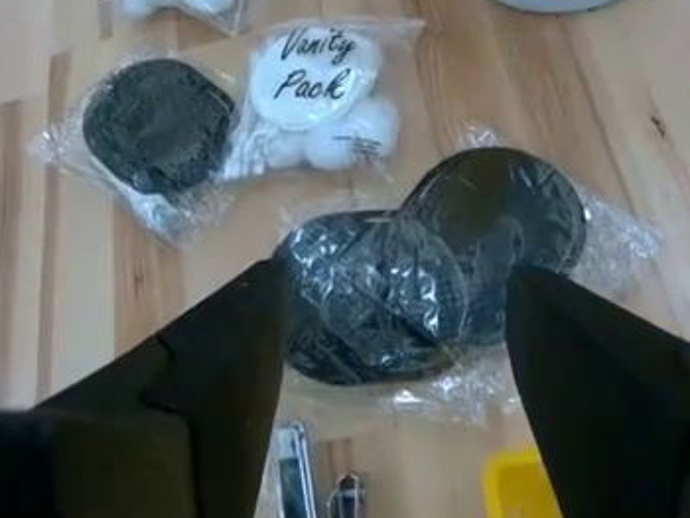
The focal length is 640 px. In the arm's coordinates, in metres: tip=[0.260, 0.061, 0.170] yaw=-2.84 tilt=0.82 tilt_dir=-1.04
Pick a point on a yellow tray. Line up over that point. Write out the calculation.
Yellow tray: at (521, 467)
Going straight down, the gripper lands at: (462, 390)
Offset right in the picture: about 0.019 m
Offset up in the picture: about -0.030 m
Picture right, in the arm's axes = (cos(yaw), sin(yaw)) = (cos(-2.84), sin(-2.84)) = (-0.955, -0.297)
Picture up, in the arm's axes = (-sin(yaw), cos(yaw)) = (0.297, -0.955)
Move = offset right * picture right + offset up * picture up = 0.019 * (-0.955, -0.297) + (-0.030) * (0.297, -0.955) = (-0.027, 0.023) m
Goal = tip + move = (0.260, 0.061) + (-0.027, 0.023) = (0.233, 0.084) m
Length of the move = sqrt((-0.027)^2 + 0.023^2) = 0.035 m
Lined up before moving (within 0.02 m)? 0.035 >= 0.02, so no
